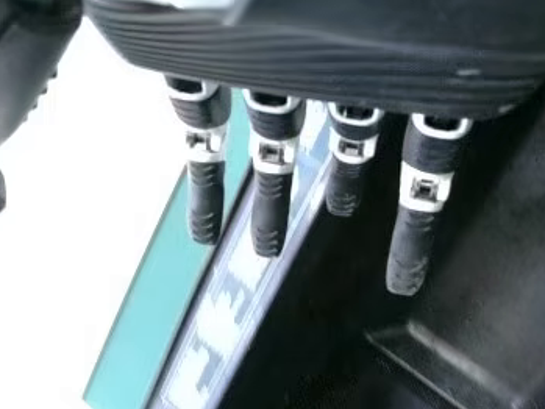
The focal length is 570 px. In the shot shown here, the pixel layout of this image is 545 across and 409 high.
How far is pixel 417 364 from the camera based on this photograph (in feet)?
1.602

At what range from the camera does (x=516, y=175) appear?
0.437 m

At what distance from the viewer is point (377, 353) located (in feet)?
1.614

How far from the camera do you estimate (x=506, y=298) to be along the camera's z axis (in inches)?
18.00

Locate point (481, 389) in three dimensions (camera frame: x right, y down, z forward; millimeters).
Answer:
(184, 164, 468)

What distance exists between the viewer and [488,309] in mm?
467

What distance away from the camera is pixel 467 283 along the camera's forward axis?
0.473 m

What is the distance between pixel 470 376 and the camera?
0.475m

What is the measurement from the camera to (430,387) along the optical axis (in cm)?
47.6

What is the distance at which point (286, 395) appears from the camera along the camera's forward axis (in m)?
0.363
